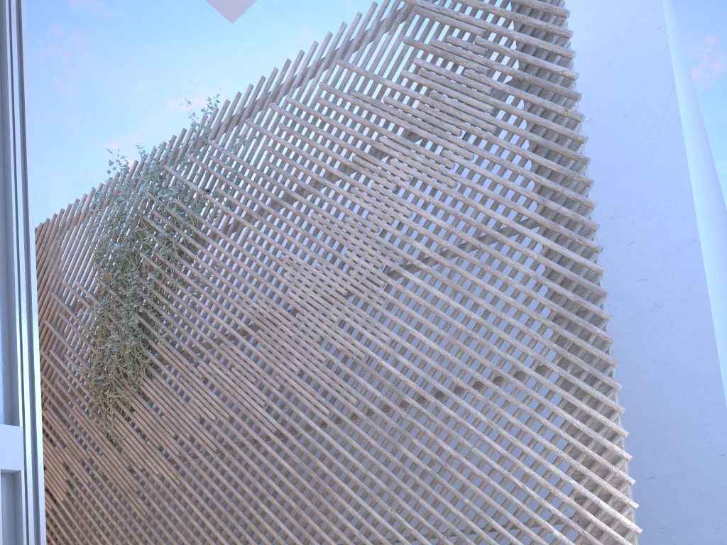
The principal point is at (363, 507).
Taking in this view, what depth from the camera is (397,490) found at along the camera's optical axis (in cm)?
333

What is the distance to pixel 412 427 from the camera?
331cm

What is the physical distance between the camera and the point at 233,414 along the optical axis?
394 centimetres

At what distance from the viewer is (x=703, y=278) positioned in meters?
3.39

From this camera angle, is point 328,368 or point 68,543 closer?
point 328,368

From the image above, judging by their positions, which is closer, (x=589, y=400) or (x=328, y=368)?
(x=589, y=400)

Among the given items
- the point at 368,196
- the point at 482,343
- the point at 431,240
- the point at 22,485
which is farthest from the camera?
the point at 368,196

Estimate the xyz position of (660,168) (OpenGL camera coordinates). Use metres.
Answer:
(1.80, 2.05, -3.54)

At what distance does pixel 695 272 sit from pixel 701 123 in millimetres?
2825

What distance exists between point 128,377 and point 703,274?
3.99 metres

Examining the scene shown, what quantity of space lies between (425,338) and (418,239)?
0.61m

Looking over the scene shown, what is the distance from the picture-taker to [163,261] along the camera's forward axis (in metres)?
4.34

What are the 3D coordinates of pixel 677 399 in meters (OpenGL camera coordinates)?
(1.86, 0.63, -3.45)

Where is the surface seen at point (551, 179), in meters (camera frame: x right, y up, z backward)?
(0.96, 1.68, -2.98)

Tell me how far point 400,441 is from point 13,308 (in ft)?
6.36

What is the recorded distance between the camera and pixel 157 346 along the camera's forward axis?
4367 mm

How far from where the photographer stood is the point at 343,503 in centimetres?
345

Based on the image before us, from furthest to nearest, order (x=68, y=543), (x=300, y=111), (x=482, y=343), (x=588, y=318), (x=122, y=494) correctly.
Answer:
(x=68, y=543) → (x=122, y=494) → (x=300, y=111) → (x=482, y=343) → (x=588, y=318)

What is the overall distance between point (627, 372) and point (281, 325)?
7.19 feet

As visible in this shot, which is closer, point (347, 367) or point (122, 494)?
point (347, 367)

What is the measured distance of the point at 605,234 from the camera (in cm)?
373

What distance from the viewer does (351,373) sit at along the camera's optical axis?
3.45 meters

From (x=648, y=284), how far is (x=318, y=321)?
2.03 m
